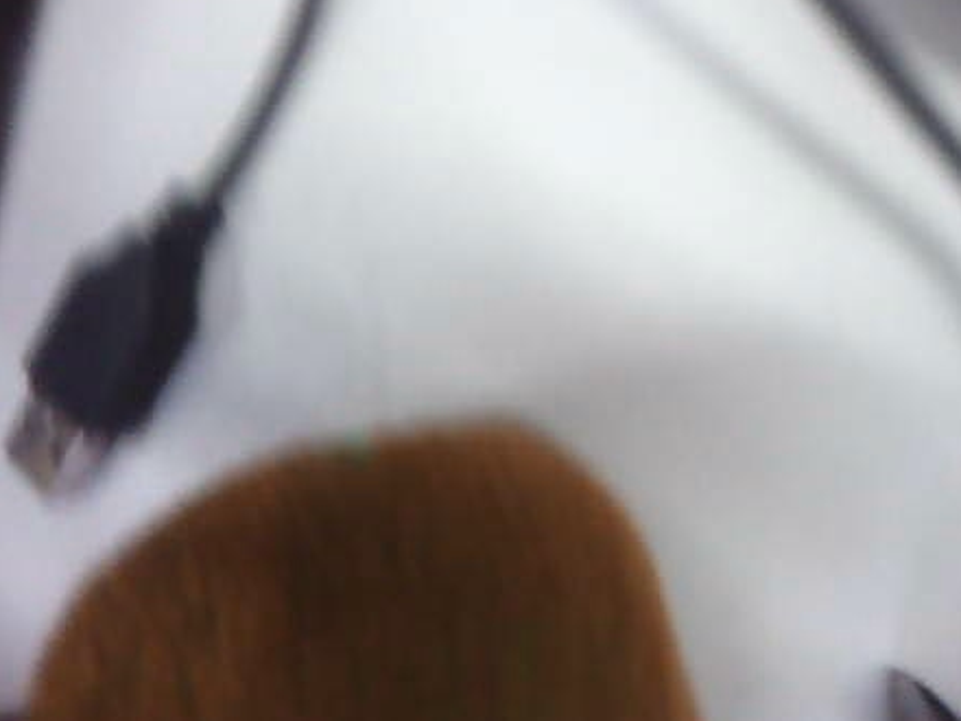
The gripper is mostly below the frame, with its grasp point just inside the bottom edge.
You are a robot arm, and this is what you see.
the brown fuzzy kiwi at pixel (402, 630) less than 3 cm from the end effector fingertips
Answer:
Yes
